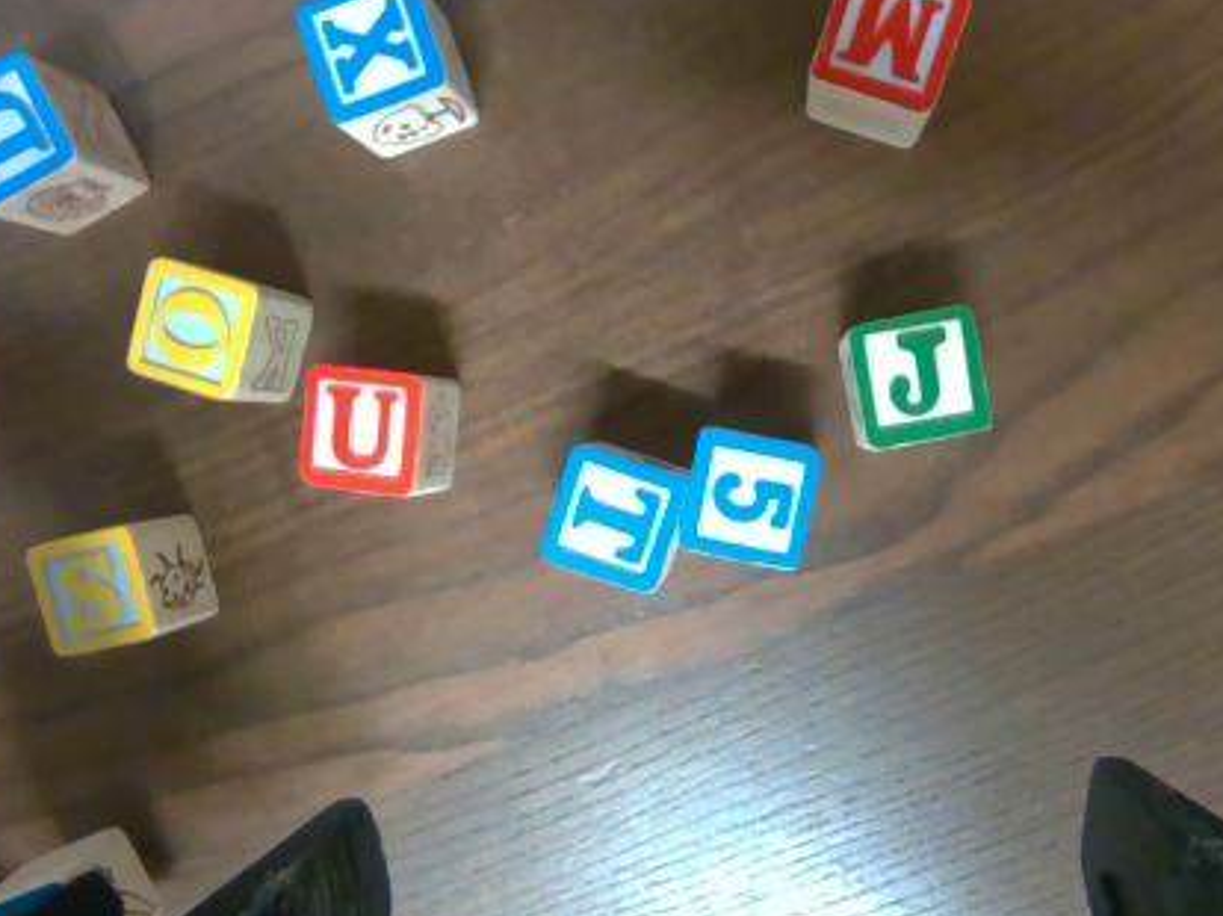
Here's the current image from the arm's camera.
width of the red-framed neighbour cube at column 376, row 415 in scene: 3.7 cm
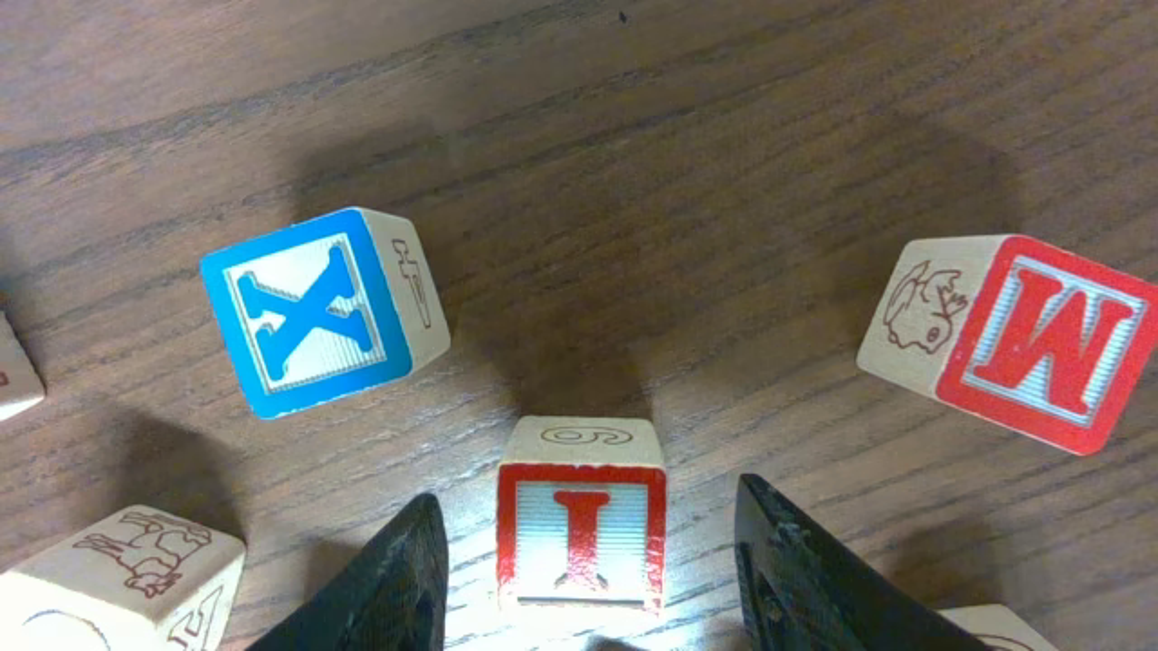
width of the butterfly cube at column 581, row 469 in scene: 2.9 cm
